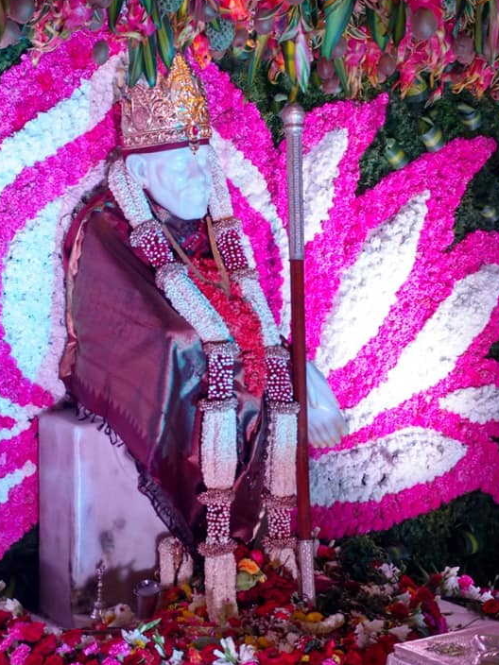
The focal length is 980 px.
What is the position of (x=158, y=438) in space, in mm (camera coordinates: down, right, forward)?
(354, -303, 3247)

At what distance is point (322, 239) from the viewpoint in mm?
4320

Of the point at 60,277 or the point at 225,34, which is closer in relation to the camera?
the point at 225,34

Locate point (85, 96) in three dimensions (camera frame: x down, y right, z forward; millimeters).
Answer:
(-894, -621, 3705)

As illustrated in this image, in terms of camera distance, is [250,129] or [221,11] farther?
[250,129]

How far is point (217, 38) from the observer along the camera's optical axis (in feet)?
10.00

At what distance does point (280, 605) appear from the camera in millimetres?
3309

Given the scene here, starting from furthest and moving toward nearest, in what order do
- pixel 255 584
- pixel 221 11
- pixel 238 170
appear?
pixel 238 170 > pixel 255 584 > pixel 221 11

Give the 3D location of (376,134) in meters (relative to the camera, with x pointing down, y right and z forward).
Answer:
(-0.88, 0.57, 4.38)

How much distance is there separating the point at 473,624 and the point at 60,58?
2476 mm

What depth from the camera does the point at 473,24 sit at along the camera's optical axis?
2525mm

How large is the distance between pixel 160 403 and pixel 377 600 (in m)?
1.07

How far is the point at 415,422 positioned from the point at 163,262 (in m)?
1.68

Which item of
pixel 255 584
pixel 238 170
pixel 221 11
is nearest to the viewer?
pixel 221 11

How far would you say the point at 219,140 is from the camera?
13.3ft

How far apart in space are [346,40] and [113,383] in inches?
56.1

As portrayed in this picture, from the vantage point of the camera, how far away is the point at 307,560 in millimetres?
3400

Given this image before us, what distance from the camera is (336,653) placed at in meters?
2.90

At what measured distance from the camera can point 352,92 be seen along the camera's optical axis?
4.02 m

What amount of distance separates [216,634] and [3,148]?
1.86 meters

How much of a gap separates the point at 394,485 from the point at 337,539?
0.37 meters

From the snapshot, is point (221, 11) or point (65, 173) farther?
point (65, 173)

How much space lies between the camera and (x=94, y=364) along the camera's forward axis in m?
3.49
